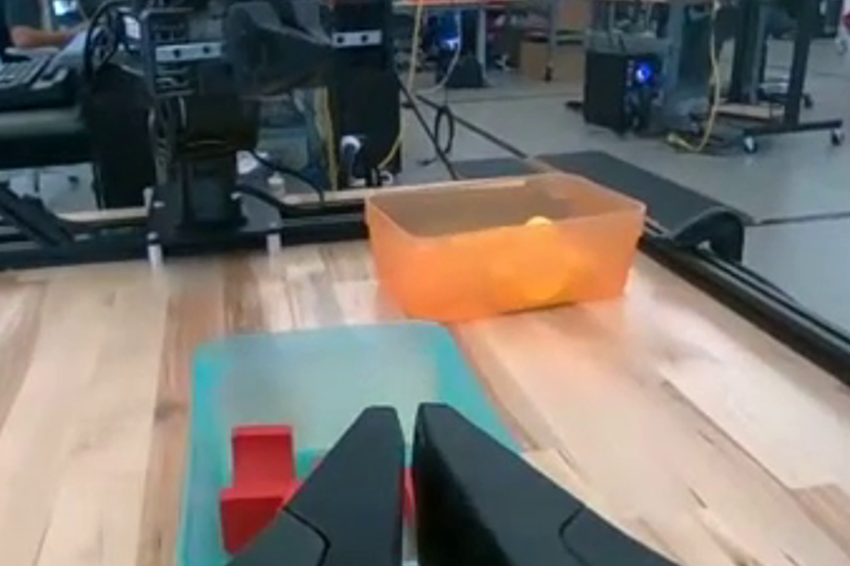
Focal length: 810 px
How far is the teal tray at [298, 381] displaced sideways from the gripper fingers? Around 2.9 centimeters left.
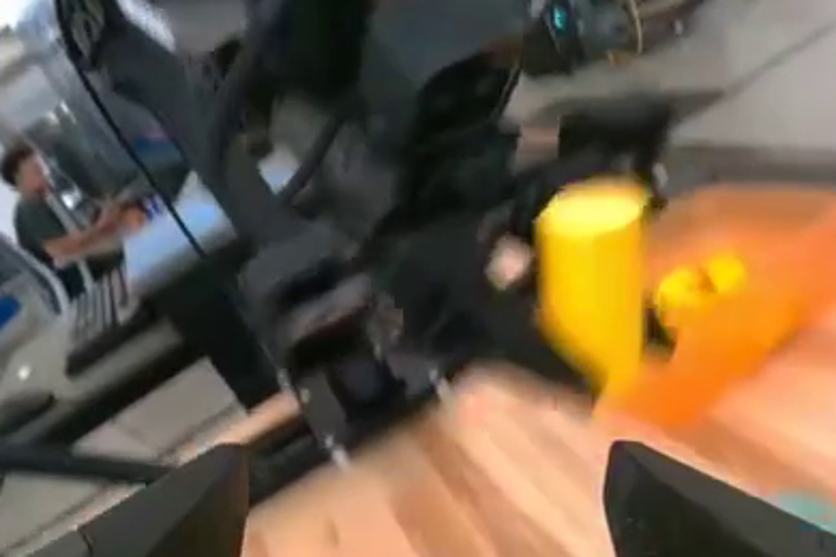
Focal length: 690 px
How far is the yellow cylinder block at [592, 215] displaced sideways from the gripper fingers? Around 6.8 centimeters right.
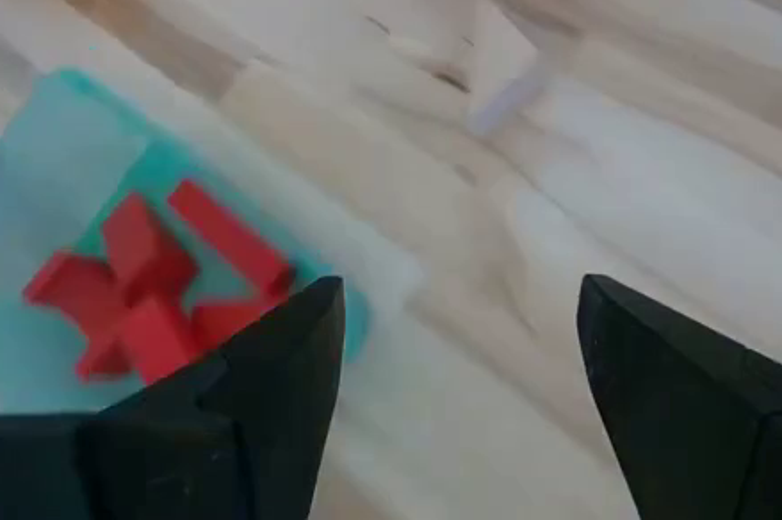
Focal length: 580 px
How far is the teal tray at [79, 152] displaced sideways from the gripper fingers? Around 18.2 centimeters left.
